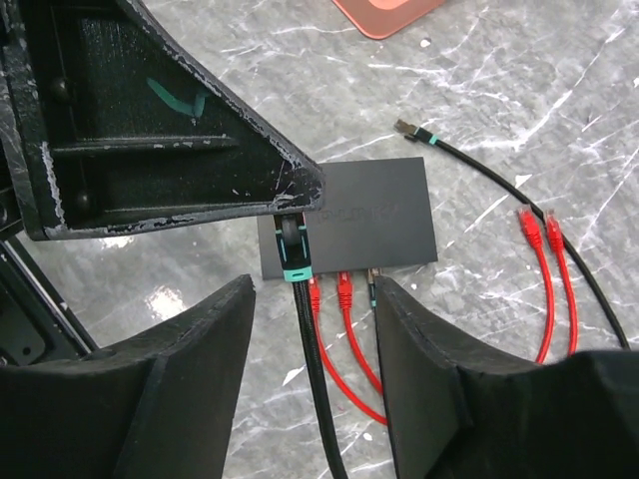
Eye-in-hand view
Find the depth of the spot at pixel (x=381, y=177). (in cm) 36 cm
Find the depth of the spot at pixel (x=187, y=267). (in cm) 35 cm
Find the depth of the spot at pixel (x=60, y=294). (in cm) 34 cm
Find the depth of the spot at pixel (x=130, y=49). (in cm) 11 cm
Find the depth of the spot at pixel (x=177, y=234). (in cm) 36 cm
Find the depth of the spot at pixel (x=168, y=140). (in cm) 12 cm
